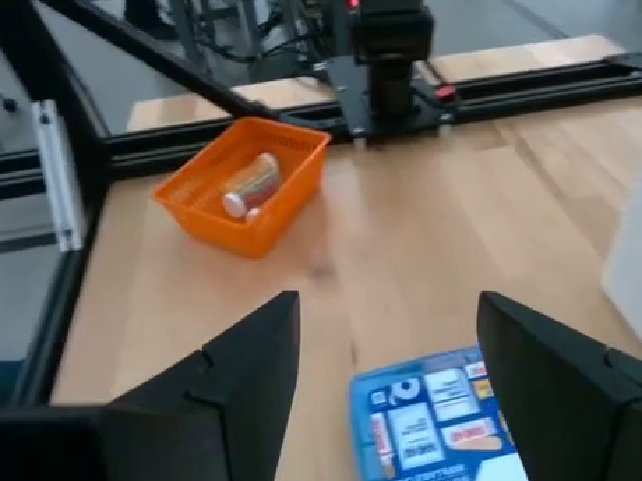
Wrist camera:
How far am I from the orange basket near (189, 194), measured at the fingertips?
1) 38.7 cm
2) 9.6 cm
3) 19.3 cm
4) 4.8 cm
1)
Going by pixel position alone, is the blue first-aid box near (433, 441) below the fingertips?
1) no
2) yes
2)
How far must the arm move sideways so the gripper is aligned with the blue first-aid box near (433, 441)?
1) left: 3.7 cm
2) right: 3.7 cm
2)
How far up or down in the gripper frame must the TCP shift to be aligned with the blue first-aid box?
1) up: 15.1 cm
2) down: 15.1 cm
2)
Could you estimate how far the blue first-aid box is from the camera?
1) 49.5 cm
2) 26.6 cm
2)
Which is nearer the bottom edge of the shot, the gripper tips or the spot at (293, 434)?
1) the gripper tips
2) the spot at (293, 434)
2)
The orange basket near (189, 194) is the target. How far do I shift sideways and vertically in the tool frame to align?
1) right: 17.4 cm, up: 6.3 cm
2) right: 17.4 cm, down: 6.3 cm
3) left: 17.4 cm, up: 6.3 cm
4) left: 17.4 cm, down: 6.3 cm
4)
